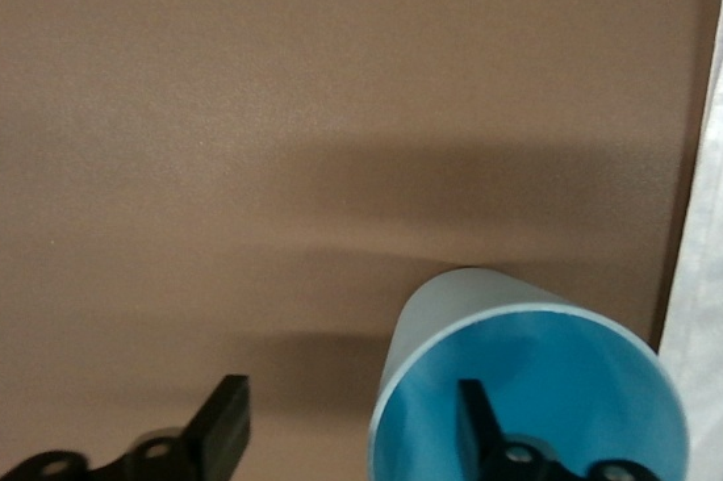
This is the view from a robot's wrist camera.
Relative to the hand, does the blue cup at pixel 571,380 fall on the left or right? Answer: My answer: right.
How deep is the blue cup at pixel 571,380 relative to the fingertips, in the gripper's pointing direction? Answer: About 0.3 inches.
